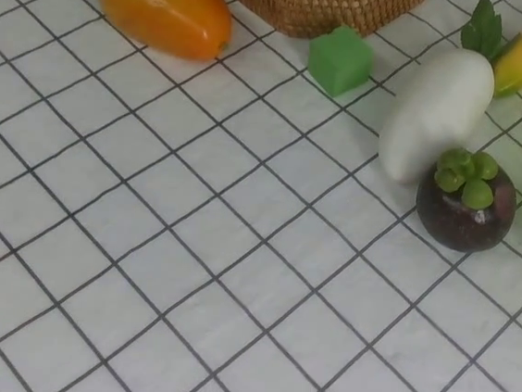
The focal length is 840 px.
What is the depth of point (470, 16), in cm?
73.0
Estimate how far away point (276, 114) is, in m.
0.626
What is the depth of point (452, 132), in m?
0.586
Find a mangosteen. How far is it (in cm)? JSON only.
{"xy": [468, 189], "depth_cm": 52.5}
